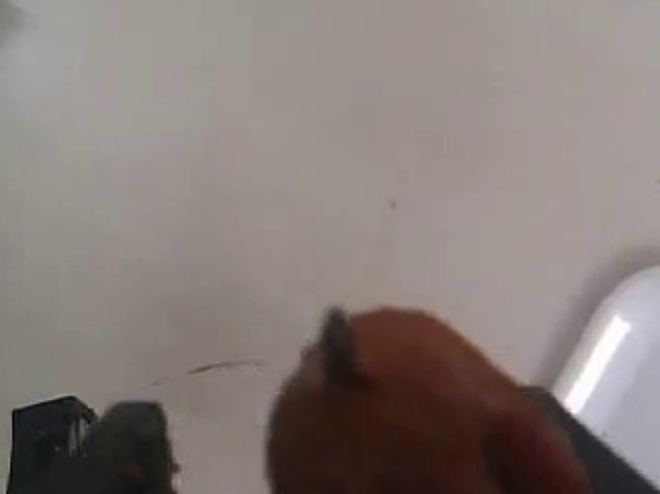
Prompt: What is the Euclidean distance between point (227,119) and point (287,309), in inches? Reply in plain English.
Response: Close to 6.2in.

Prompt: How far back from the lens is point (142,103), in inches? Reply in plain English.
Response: 28.2in from the camera.

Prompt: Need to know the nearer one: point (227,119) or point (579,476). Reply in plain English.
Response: Point (579,476) is nearer.

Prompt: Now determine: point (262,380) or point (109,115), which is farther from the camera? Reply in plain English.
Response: That's point (109,115).

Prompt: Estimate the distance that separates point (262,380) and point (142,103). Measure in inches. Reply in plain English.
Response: It comes to 11.5in.

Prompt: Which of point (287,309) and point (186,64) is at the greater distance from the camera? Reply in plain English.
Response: That would be point (186,64).

